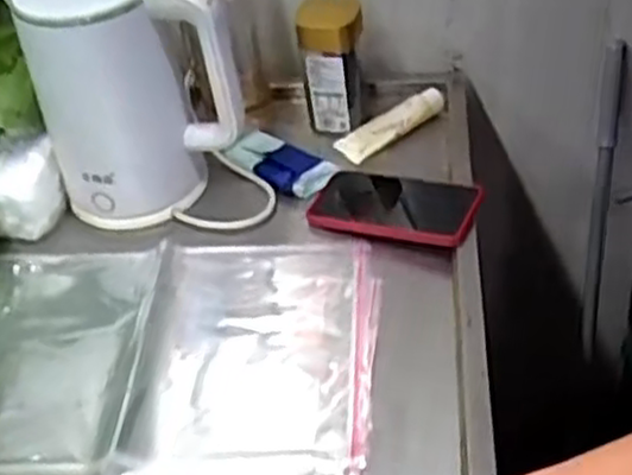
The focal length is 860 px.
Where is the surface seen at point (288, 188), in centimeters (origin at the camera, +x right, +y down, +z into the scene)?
(-2.8, -5.0, 87.6)

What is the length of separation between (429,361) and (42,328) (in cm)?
35.2

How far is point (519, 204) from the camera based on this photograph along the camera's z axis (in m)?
1.101

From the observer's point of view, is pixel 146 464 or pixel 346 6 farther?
pixel 346 6

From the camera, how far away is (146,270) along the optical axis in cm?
82.1

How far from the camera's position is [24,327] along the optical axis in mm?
799

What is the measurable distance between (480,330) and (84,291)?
1.238ft

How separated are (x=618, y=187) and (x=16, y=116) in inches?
27.79

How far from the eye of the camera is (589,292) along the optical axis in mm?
1185

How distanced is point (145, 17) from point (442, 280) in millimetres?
355

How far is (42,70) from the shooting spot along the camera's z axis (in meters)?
0.767

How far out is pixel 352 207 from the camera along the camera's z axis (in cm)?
111.1

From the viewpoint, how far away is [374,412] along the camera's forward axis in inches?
27.25

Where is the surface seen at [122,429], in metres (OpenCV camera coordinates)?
(-0.150, 0.149, 0.680)

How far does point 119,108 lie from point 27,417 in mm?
283

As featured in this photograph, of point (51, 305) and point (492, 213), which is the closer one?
point (51, 305)

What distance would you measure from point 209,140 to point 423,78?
300 mm

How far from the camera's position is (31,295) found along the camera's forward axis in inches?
32.52

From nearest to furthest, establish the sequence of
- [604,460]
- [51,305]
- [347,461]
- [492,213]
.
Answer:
[604,460]
[347,461]
[51,305]
[492,213]

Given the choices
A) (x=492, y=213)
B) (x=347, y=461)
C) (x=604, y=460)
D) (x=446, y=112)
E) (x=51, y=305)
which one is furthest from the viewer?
(x=492, y=213)

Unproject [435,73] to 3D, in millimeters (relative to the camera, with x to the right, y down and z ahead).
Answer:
(142, -195, 1013)

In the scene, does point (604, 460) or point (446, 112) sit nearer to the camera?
point (604, 460)

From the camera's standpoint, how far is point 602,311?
3.949 ft
